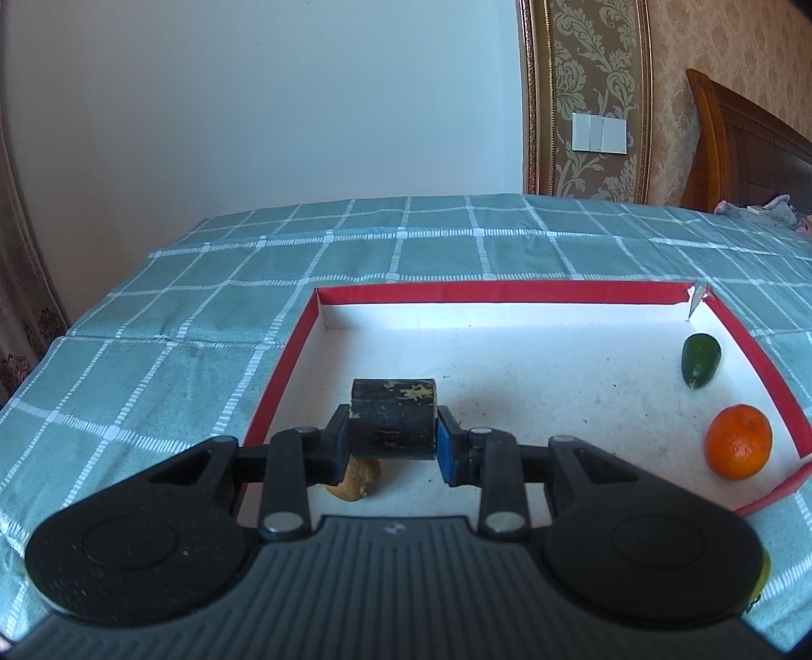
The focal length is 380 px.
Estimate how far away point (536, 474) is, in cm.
8.9
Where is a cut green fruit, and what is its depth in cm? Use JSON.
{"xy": [700, 349], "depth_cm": 18.9}
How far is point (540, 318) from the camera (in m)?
0.263
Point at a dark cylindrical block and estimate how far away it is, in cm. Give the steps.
Pixel: (390, 422)
Opposite edges: (391, 458), (392, 379)
Apparent size = sqrt((392 - 391)^2 + (458 - 379)^2) = 79 px
Actual size: about 2.9 cm
Depth = focal length * actual size / apparent size = 380 * 2.9 / 79 = 13.9 cm
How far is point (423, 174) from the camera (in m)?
0.760
